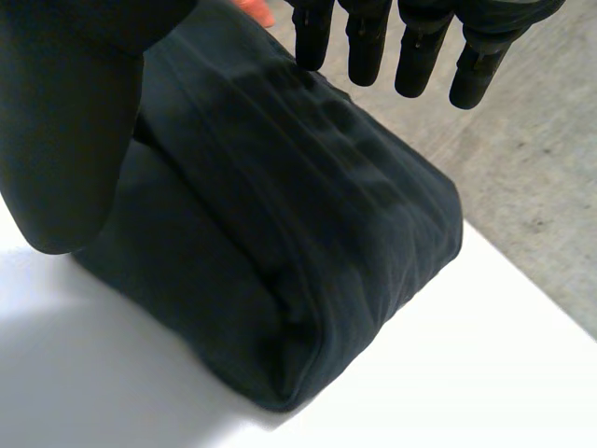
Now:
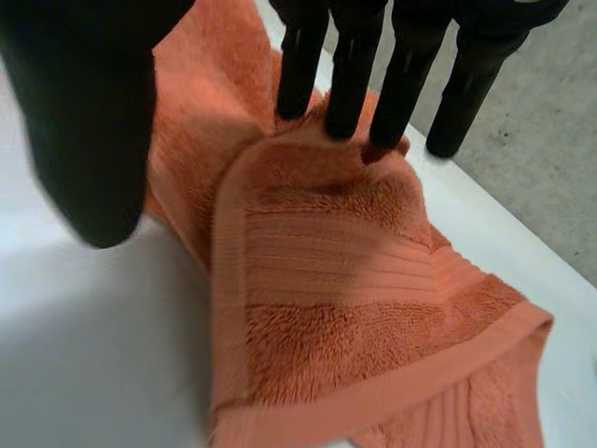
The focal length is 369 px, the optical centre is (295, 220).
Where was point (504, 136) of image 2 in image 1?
[537, 224]
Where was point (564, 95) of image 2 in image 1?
[593, 194]
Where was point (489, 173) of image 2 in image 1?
[523, 255]
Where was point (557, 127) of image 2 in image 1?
[587, 220]
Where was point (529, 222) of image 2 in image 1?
[562, 304]
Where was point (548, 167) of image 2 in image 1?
[579, 255]
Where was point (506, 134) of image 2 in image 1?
[539, 223]
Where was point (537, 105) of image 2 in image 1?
[568, 200]
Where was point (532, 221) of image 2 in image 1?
[565, 303]
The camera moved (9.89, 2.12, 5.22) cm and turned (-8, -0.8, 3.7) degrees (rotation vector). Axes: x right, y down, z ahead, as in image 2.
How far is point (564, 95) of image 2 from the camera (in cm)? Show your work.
Match in image 1: (593, 194)
Lens distortion: small
Without the rotation = (593, 194) rotated by (8, 0.8, -3.7) degrees = (605, 121)
Parallax in x = 605 - 564 = 41 px
Pixels from centre = 605 - 295 = 310 px
Depth = (focal length * move right - pixels from centre * move ahead) / parallax = (369 * 9.89 - 310 * 5.22) / 41 = (3649.41 - 1618.2) / 41 = 2031.21 / 41 = 49.5 cm
